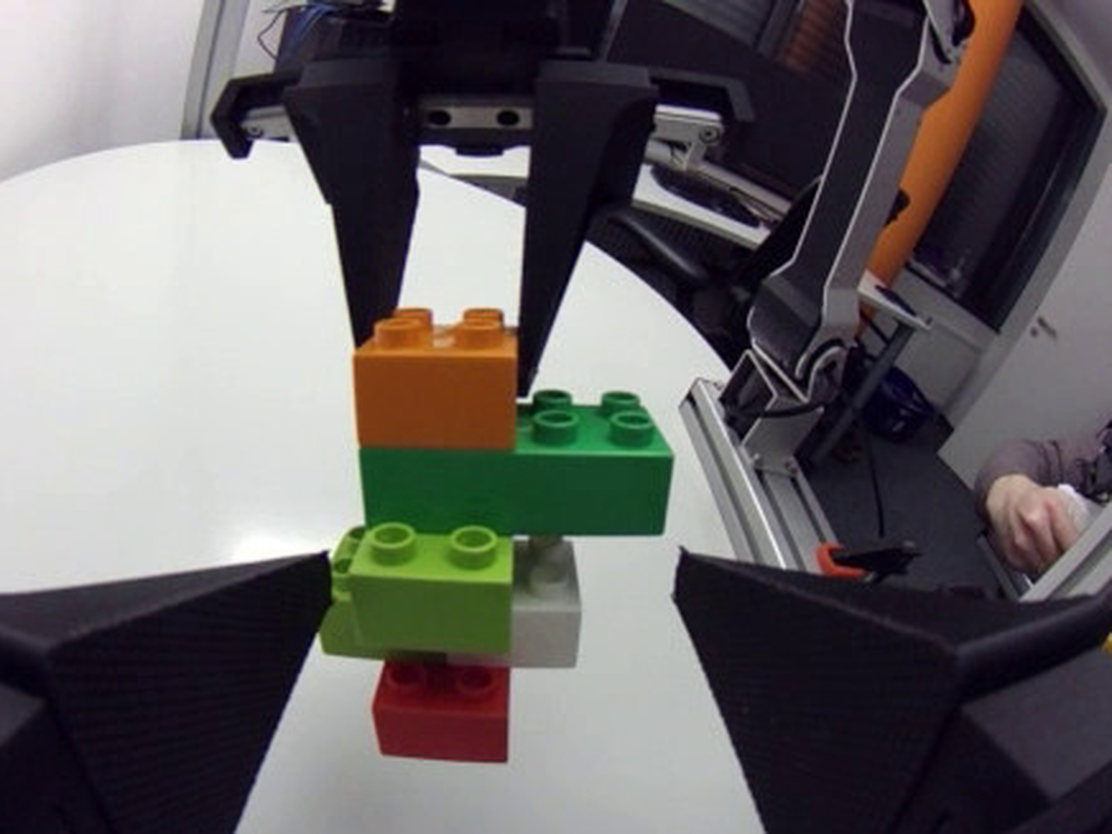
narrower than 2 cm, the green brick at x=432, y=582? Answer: No
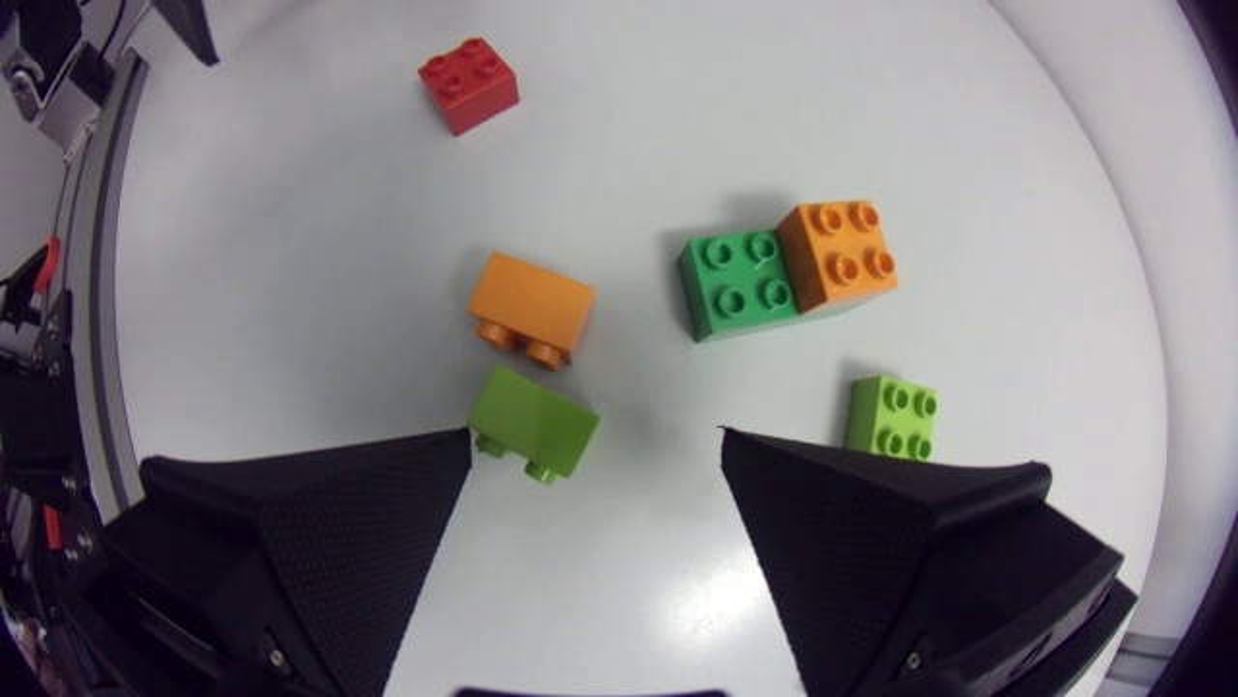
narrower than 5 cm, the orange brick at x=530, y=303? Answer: Yes
